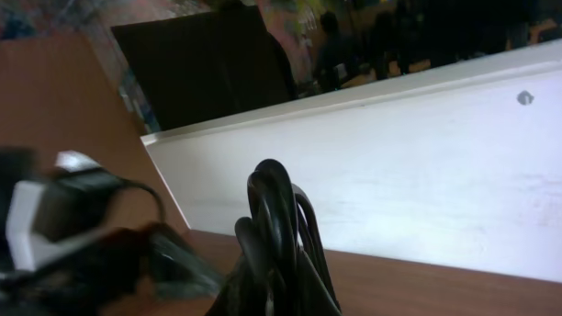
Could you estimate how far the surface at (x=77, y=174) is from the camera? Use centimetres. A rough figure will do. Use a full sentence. Along the camera's viewing axis, the surface at (x=77, y=174) is 20 centimetres out.
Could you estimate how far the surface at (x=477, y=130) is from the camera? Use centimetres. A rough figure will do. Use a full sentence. Along the camera's viewing axis, the surface at (x=477, y=130) is 48 centimetres out.
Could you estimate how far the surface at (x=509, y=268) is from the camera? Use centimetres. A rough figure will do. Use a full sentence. Along the camera's viewing axis, the surface at (x=509, y=268) is 55 centimetres out.
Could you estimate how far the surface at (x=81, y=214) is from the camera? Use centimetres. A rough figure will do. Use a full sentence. Along the camera's viewing axis, the surface at (x=81, y=214) is 20 centimetres out.
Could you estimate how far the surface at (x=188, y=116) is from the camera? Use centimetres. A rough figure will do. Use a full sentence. Along the camera's viewing axis, the surface at (x=188, y=116) is 111 centimetres out.
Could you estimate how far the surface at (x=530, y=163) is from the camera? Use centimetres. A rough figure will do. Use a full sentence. Along the camera's viewing axis, the surface at (x=530, y=163) is 46 centimetres out.
